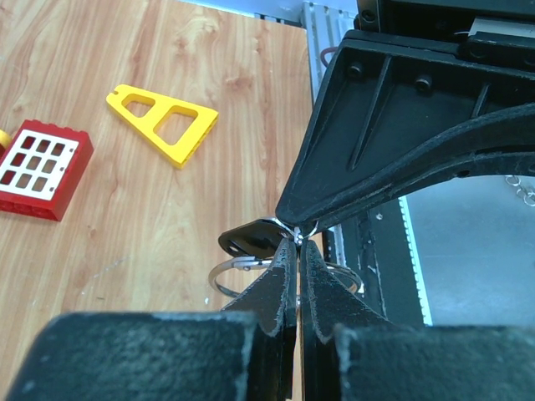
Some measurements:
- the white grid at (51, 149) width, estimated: 6 centimetres
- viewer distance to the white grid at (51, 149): 38 centimetres
